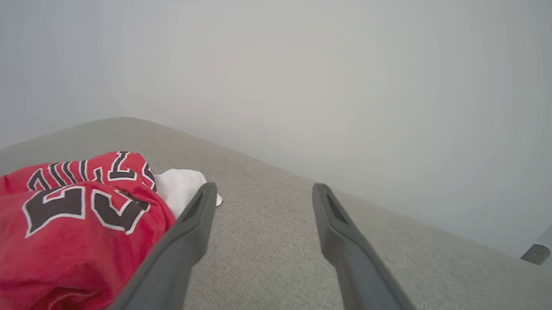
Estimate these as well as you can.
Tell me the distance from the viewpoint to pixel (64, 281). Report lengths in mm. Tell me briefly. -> The camera is 140 millimetres from pixel (64, 281).
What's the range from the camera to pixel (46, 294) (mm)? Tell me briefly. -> Roughly 137 millimetres from the viewpoint.
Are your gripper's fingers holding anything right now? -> No, they're empty.
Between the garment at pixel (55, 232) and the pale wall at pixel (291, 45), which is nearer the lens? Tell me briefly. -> Pretty sure it's the garment.
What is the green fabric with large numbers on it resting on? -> The fabric is red, not green; it's on a grey surface.
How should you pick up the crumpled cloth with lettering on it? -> Pinch a raised fold of the fabric between your fingers and lift it gently.
